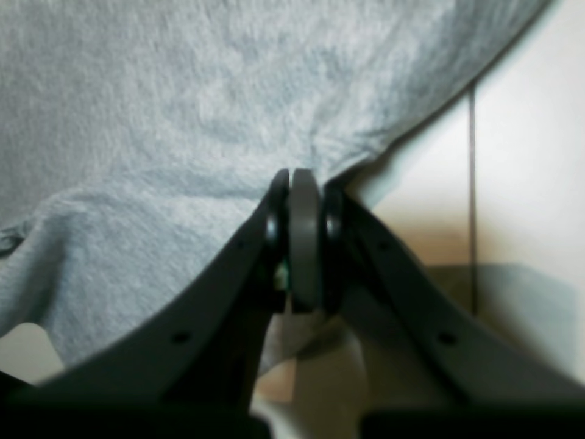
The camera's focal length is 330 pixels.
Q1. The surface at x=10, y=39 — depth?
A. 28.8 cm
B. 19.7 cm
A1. B.

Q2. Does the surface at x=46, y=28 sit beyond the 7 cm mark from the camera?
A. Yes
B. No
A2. A.

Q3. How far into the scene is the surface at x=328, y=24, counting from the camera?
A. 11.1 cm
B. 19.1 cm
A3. A.

